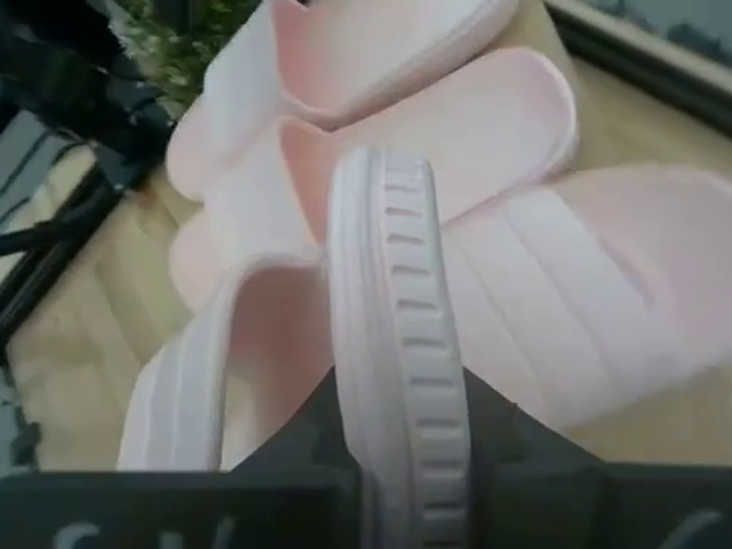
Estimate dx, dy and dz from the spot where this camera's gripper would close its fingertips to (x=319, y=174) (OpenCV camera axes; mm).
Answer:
(-32, -74, 162)

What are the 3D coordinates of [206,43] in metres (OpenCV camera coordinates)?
(-0.126, -0.182, 0.386)

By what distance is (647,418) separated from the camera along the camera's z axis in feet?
1.10

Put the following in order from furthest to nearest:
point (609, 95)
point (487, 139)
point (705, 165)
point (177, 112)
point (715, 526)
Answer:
point (177, 112), point (609, 95), point (705, 165), point (487, 139), point (715, 526)

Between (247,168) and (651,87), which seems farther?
(651,87)

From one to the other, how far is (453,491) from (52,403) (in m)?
0.70

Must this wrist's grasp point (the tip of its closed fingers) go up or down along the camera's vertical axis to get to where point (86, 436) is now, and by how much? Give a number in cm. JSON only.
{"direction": "down", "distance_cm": 17.4}

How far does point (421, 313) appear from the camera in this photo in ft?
0.26

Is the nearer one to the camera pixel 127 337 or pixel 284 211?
pixel 284 211

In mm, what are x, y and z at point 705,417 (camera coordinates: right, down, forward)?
(216, 91, 322)

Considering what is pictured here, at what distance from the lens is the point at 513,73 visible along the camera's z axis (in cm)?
25.0

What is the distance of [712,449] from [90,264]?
691 mm

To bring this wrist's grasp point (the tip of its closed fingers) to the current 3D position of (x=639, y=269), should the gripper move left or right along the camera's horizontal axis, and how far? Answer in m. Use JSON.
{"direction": "right", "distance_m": 0.110}

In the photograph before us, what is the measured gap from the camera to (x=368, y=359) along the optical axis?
2.97 inches

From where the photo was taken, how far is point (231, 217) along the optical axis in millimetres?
282

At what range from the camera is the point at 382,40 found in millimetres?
284

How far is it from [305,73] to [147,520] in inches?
11.46

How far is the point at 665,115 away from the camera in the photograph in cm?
38.1

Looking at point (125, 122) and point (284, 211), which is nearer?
point (284, 211)

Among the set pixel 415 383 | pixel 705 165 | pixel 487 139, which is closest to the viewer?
pixel 415 383

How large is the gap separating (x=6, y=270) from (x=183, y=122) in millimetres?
580

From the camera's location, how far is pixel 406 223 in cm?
9.2

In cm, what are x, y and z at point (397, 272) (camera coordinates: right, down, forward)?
(0.5, 0.0, 8.3)

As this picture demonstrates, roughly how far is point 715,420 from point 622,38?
0.29 metres

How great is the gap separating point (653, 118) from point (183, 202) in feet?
1.62

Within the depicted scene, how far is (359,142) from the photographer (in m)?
0.28

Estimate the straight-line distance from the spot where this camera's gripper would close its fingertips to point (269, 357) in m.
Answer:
0.05
